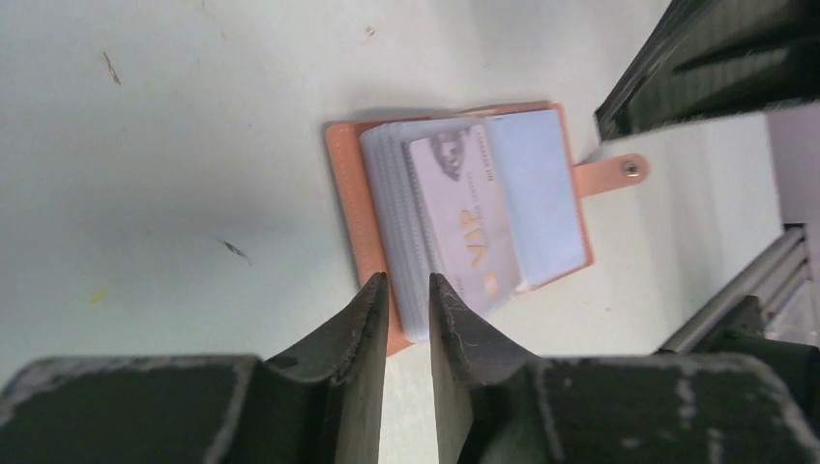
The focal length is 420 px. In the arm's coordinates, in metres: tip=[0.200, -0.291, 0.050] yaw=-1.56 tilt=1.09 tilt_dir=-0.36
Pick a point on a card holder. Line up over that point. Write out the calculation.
Card holder: at (596, 178)
Going straight down, the gripper lands at: (356, 281)
Error right in the image ≈ 0.170 m
Error up in the image ≈ 0.064 m
Image right, in the arm's axes = (cos(yaw), sin(yaw)) = (cos(-1.56), sin(-1.56)) = (0.011, -1.000)
Image up, in the arm's axes = (-sin(yaw), cos(yaw)) = (1.000, 0.011)
Move = error right * image right + error up * image up = 0.170 * (0.011, -1.000) + 0.064 * (1.000, 0.011) = (0.066, -0.169) m
New position = tip + move = (0.200, -0.291) + (0.066, -0.169) = (0.266, -0.460) m
Distance to move = sqrt(0.066^2 + (-0.169)^2) = 0.181 m
Already lined up (within 0.02 m)? 0.181 >= 0.02, so no
